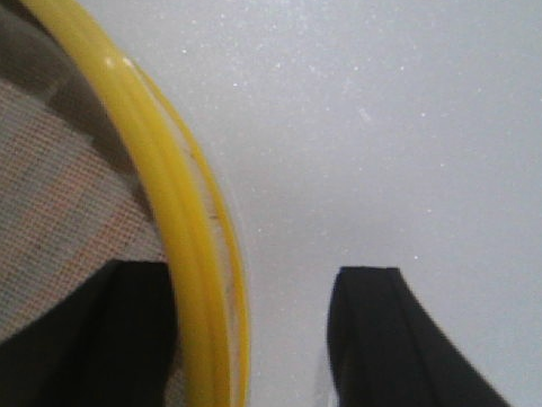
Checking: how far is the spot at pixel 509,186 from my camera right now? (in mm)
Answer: approx. 166 mm
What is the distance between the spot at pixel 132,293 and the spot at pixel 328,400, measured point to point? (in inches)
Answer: approx. 3.4 in
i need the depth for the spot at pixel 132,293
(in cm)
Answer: approx. 10.2 cm
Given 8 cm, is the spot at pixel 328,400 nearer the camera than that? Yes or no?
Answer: no
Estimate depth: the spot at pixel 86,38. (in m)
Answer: approx. 0.098 m
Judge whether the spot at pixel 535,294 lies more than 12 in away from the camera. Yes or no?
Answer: no
